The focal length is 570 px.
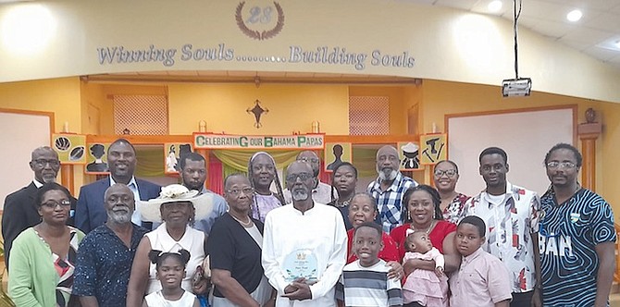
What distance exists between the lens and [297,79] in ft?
29.3

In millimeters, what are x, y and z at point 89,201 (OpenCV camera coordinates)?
(-1218, 263, 3137)

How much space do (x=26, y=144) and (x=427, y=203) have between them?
20.8 feet

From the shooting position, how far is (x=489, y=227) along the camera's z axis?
3.02m

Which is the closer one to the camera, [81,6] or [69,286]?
[69,286]

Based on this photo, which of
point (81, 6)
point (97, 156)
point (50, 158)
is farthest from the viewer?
point (97, 156)

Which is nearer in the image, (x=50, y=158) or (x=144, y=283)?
(x=144, y=283)

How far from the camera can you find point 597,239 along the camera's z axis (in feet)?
9.26

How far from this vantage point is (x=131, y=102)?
9492 mm

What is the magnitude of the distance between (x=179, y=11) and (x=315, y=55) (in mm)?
1444

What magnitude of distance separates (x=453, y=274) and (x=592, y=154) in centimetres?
553

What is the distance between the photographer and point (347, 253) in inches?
112

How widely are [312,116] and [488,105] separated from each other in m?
2.73

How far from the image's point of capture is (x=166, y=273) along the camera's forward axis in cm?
256

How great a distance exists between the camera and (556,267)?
292cm

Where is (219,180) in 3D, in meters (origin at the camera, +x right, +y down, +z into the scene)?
(-1.36, 0.41, 8.58)

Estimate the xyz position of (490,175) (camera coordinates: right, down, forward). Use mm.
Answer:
(967, 116, 3039)

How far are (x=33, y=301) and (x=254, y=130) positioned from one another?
6.54 metres

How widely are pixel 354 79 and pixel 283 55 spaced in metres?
3.21

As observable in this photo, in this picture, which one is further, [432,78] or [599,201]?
[432,78]

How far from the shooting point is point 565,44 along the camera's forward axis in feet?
22.2

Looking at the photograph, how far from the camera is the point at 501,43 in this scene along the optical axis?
251 inches

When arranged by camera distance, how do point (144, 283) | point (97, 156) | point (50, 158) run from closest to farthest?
point (144, 283)
point (50, 158)
point (97, 156)
